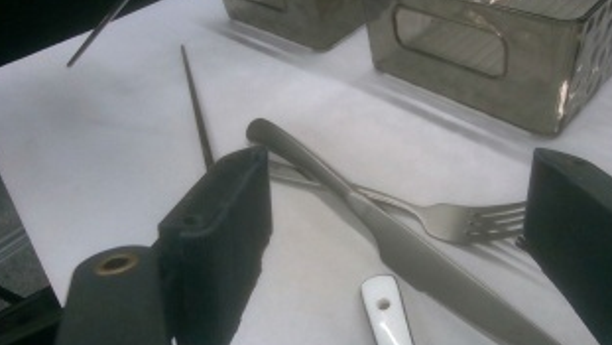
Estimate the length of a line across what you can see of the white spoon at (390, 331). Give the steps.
Physical size ≈ 1.5 cm
Opposite edges: (375, 336), (408, 326)
Apparent size = √((408 - 375)² + (336 - 326)²) = 34 px
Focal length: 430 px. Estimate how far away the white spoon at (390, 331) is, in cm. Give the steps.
Depth = focal length × physical size / apparent size = 430 × 1.5 / 34 = 19.0 cm
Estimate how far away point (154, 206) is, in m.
0.265
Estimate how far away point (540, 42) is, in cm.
21.5
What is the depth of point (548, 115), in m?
0.242
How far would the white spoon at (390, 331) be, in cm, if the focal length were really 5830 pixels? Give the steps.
Depth = focal length × physical size / apparent size = 5830 × 1.5 / 34 = 257.2 cm
